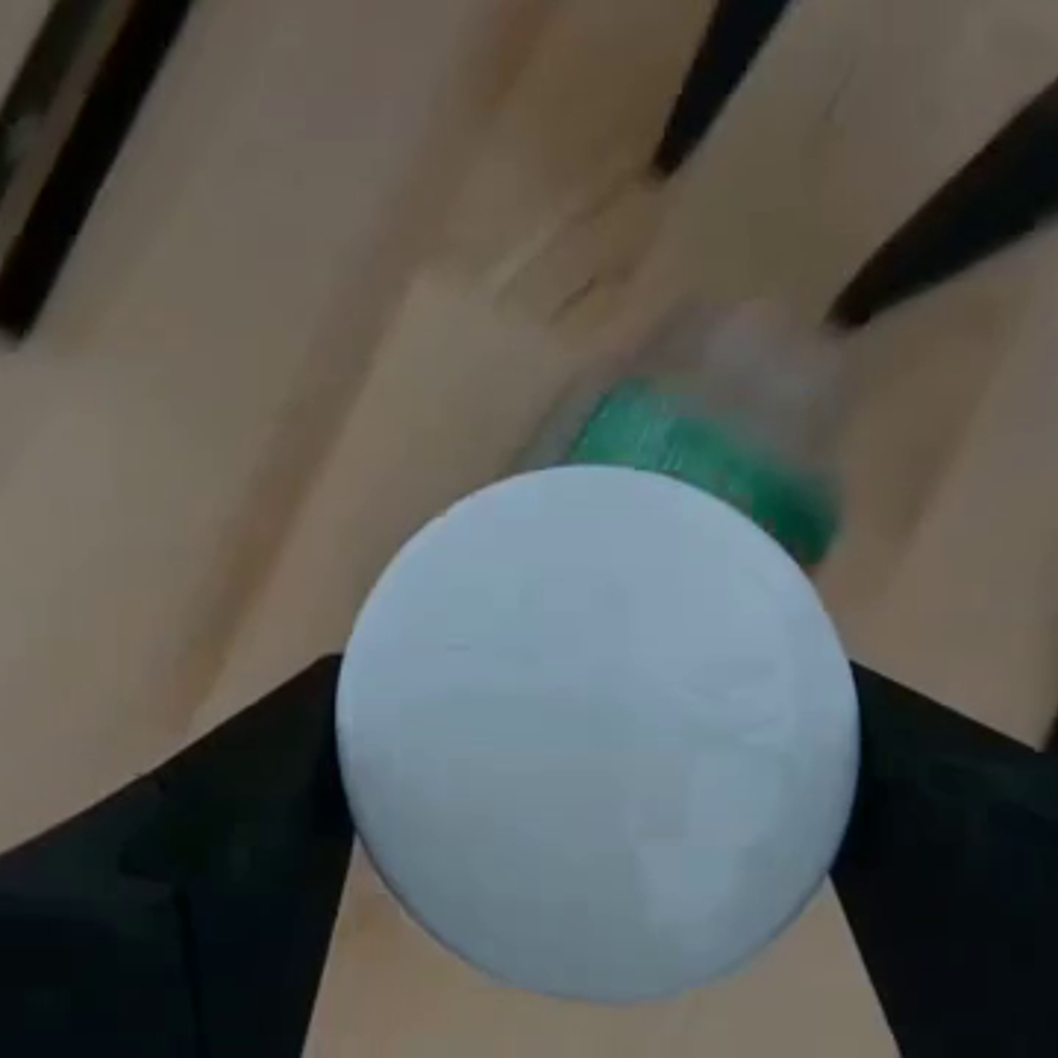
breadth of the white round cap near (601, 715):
4.7 centimetres
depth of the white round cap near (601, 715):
8.7 centimetres
